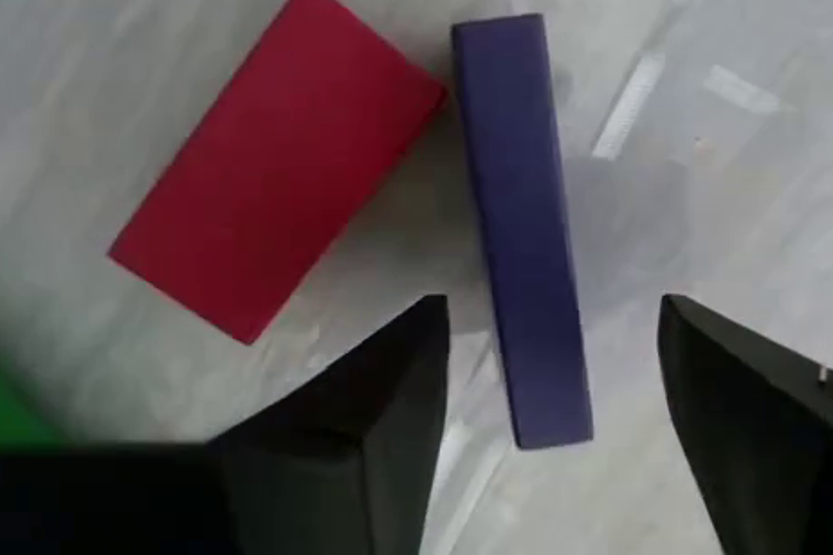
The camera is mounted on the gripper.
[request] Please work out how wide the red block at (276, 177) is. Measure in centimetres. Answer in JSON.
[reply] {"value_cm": 2.9}
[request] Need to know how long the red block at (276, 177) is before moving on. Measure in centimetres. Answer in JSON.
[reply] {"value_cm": 5.9}
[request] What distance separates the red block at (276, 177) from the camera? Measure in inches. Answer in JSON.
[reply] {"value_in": 4.0}
